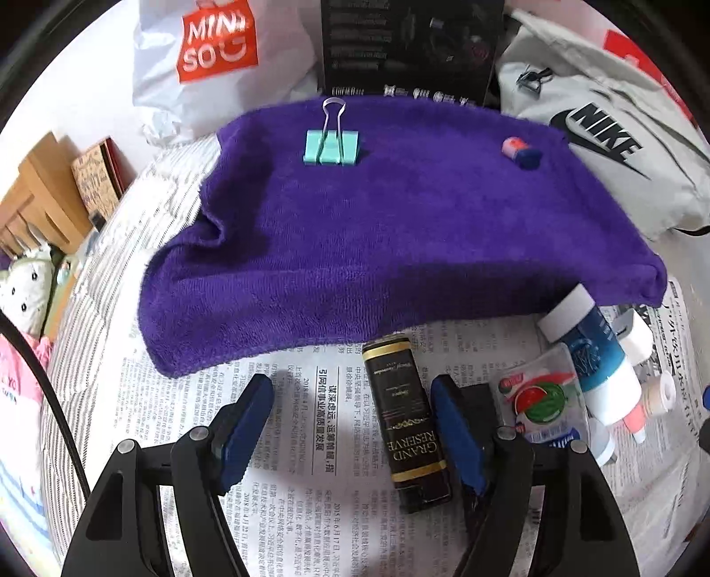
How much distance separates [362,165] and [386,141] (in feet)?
0.161

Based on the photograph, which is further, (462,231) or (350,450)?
(462,231)

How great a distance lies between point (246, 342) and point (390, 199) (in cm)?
12.6

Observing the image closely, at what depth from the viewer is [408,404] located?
107 mm

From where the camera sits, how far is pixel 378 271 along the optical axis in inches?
4.11

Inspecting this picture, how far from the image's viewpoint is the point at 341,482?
0.100 meters

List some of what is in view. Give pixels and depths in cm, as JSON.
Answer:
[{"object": "newspaper", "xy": [284, 444], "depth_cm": 10.8}, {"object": "dark box marked Grand Reserve", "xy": [406, 417], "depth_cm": 10.4}, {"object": "teal binder clip", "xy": [331, 142], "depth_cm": 18.4}, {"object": "purple towel", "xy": [400, 213], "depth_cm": 16.4}]

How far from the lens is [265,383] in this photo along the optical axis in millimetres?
106

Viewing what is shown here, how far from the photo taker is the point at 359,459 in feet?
0.343

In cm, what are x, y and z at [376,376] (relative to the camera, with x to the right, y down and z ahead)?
(1.1, 2.9, 11.4)

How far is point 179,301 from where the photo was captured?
101mm

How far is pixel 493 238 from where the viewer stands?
6.14 inches

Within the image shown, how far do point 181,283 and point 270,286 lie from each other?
0.043m

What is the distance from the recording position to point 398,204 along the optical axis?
0.168m

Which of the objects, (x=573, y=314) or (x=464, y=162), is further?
(x=464, y=162)

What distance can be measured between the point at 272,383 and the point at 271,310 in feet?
0.118

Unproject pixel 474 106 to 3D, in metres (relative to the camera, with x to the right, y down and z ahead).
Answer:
(0.164, -0.269, 0.260)
